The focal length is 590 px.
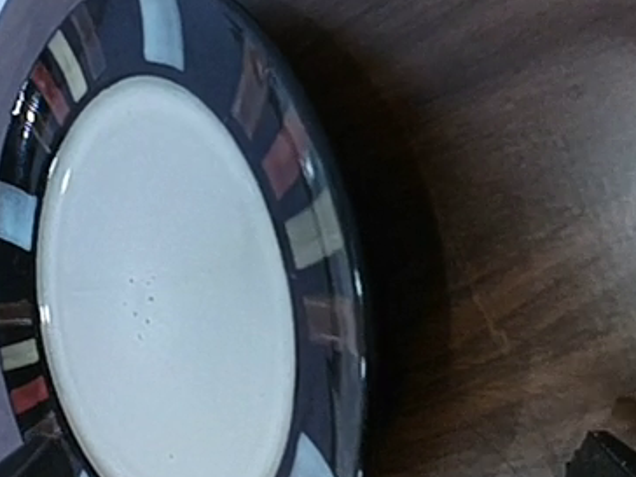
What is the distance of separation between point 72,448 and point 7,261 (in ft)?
0.298

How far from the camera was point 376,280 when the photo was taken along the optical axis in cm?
14.6

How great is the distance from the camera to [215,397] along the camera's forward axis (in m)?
0.173

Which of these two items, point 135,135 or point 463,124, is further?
point 135,135

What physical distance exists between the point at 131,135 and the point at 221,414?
3.81 inches

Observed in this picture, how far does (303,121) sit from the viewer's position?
0.118m

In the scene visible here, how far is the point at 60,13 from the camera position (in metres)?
0.264

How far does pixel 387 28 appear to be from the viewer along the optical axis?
14.0 centimetres

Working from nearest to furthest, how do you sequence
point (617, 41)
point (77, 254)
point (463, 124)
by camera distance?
point (617, 41) < point (463, 124) < point (77, 254)

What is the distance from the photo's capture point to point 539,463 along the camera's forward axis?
120 millimetres

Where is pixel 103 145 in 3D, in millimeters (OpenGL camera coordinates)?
(-79, 33, -207)

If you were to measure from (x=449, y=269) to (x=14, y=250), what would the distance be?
20.5 cm

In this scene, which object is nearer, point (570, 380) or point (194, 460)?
point (570, 380)

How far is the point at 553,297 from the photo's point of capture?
117mm

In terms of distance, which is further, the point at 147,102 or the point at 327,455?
the point at 147,102

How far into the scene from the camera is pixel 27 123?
0.230m

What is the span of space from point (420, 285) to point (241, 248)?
49mm

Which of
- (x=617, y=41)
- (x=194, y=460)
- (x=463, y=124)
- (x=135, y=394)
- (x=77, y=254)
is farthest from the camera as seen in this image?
(x=77, y=254)

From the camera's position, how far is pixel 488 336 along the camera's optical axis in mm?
127

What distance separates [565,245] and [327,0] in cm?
9.0

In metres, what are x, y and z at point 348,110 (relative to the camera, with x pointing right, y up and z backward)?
(0.008, 0.033, -0.149)

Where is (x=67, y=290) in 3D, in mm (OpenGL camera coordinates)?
(-105, -24, -235)

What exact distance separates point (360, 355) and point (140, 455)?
0.428 ft
